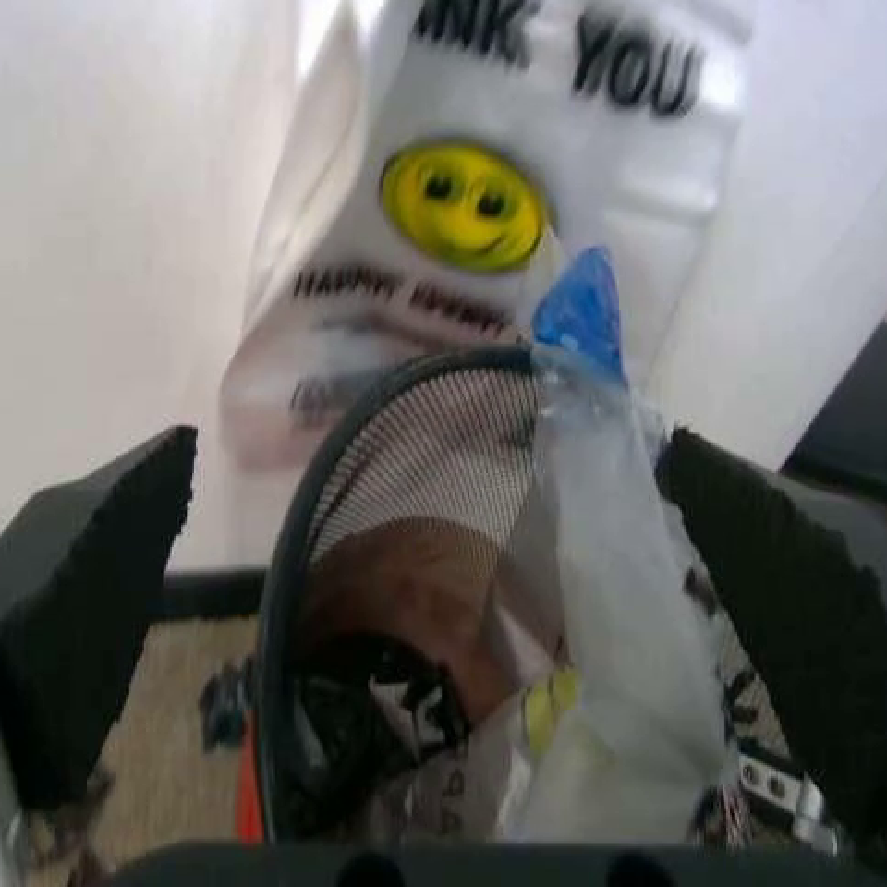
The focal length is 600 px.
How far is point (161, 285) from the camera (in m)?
0.41
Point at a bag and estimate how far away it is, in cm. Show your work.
Location: (475, 139)
Edge pixels: (259, 232), (701, 232)
Apparent size = 701 - 259 = 442 px
Real size ≈ 29.6 cm
Distance from the camera = focal length * real size / apparent size = 600 * 29.6 / 442 = 40.2 cm
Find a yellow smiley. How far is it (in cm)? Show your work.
Location: (459, 202)
Edge pixels: (386, 166), (536, 242)
Apparent size = sqrt((536 - 386)^2 + (242 - 166)^2) = 168 px
Real size ≈ 10.7 cm
Distance from the camera = focal length * real size / apparent size = 600 * 10.7 / 168 = 38.2 cm
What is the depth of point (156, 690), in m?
0.55
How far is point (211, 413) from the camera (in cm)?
47.5
